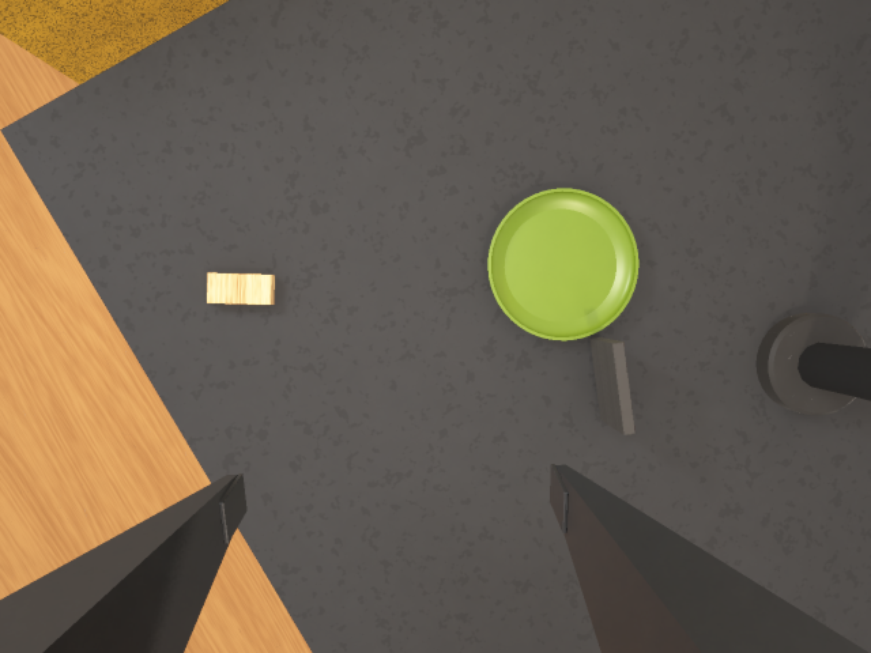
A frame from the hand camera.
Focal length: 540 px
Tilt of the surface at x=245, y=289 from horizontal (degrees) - 0°
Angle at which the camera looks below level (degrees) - 87°
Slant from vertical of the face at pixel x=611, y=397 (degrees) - 0°
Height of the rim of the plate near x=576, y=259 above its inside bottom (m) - 0.01 meters
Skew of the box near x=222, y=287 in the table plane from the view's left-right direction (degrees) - 2°
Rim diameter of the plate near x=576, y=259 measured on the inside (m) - 0.13 meters
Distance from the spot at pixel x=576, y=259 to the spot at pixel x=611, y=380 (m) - 0.11 meters
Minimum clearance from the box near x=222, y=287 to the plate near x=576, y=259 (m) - 0.19 meters
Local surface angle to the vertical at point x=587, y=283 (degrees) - 90°
